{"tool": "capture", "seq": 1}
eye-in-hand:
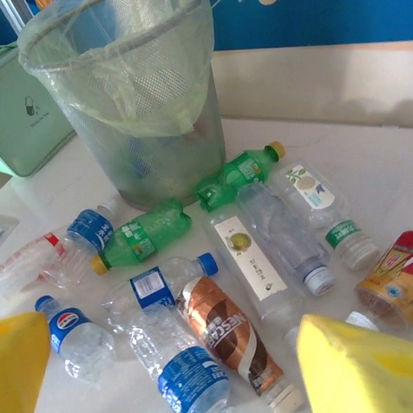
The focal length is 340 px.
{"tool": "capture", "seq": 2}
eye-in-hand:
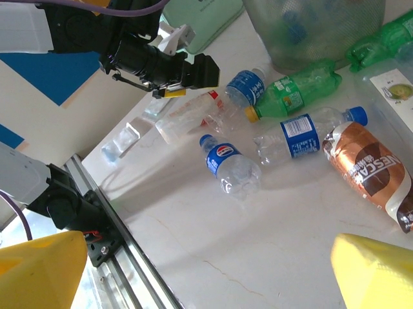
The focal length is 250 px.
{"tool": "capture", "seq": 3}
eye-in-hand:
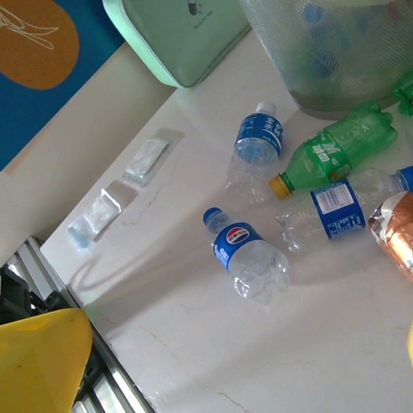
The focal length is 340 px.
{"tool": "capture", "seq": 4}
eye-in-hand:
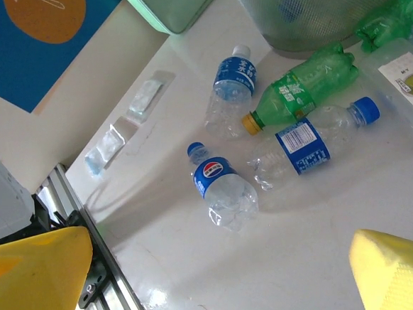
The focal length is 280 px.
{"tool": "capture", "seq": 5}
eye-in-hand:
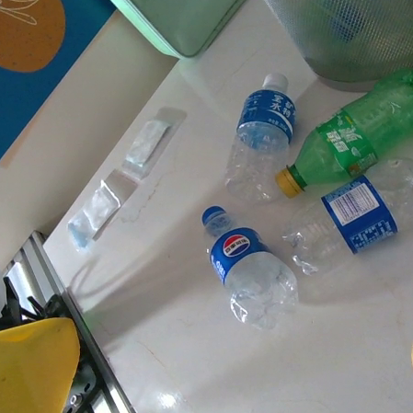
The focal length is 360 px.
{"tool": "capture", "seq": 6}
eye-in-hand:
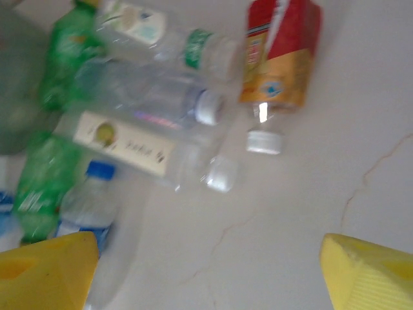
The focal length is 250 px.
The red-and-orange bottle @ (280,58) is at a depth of 8 inches.
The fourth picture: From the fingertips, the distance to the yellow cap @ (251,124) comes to 12 inches.
